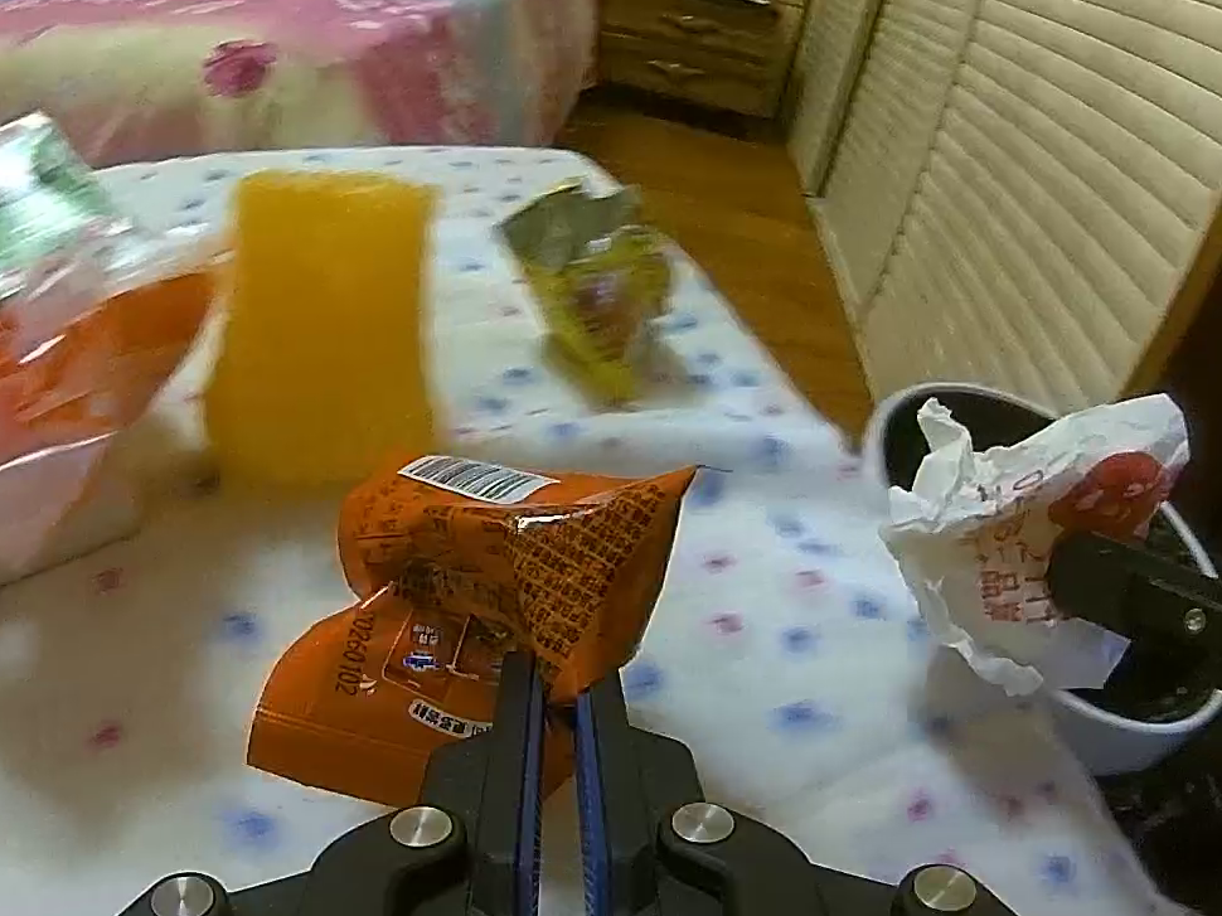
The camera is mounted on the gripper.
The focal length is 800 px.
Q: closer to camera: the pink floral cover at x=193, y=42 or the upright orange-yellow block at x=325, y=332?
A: upright orange-yellow block
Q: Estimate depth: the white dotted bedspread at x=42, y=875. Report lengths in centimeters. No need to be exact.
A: 11
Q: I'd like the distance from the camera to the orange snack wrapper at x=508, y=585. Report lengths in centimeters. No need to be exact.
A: 12
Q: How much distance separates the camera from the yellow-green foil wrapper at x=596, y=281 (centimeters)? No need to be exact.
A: 23
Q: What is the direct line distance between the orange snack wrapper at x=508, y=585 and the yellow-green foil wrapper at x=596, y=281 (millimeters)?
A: 137
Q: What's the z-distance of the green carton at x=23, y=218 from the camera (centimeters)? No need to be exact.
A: 17
